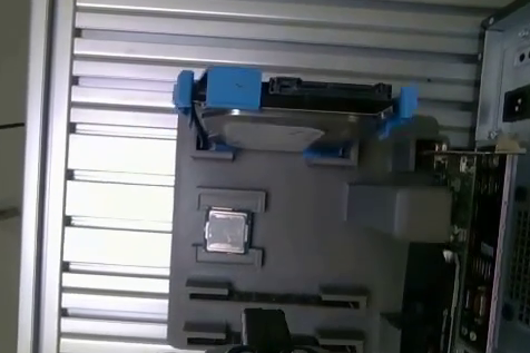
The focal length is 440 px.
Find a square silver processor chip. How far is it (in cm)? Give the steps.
Pixel: (227, 225)
Opposite edges: (227, 209), (227, 253)
Size in the image = 253 - 209 = 44 px
Actual size ~ 3.5 cm
Distance from the camera = focal length * actual size / size in the image = 440 * 3.5 / 44 = 35.0 cm
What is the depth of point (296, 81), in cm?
21.7
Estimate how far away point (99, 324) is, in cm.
37.7
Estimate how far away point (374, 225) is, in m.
0.288
